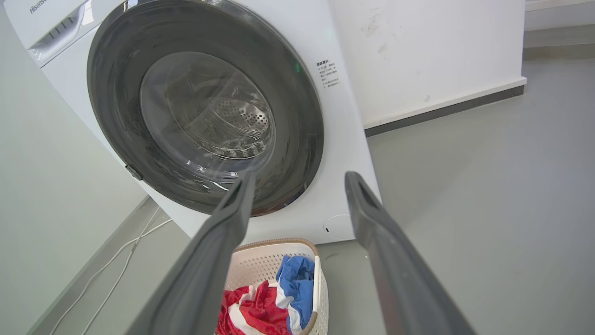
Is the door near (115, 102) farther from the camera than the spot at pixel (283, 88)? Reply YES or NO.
YES

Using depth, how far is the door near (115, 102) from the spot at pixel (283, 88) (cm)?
Around 35.6 cm.

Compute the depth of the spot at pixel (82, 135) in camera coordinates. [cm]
The camera is 115.1 cm from the spot at pixel (82, 135).

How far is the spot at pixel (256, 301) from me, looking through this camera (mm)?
561 mm.

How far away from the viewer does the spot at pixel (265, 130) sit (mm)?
The spot at pixel (265, 130) sits about 536 mm away.

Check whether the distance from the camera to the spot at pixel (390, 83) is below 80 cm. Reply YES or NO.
NO

